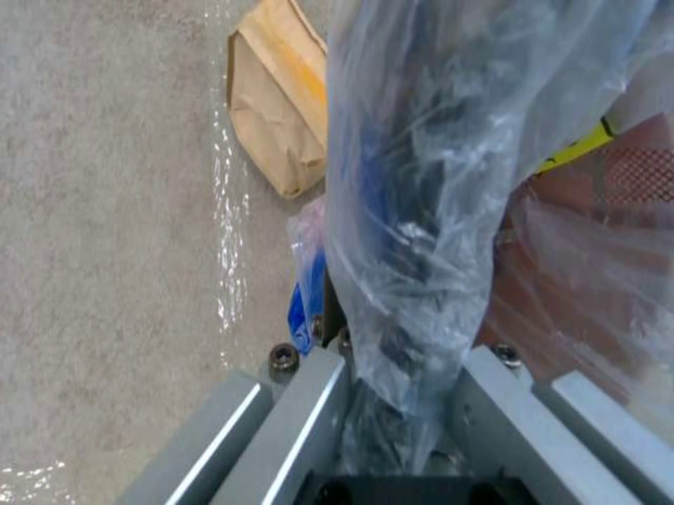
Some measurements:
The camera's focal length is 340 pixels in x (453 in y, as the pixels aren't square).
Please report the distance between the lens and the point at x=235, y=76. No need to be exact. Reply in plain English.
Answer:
38 cm or so.
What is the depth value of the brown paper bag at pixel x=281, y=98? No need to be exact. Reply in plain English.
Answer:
I'd say 36 cm.
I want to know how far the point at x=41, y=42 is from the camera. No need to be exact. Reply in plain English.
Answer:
Maybe 38 cm.
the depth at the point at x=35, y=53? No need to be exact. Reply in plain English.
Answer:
Depth: 38 cm.
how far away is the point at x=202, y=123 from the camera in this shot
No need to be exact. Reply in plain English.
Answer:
I'd say 41 cm.
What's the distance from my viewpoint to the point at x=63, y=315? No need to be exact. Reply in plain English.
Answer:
It's 39 cm away.
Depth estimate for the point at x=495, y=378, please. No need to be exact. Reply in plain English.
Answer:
Maybe 8 cm.
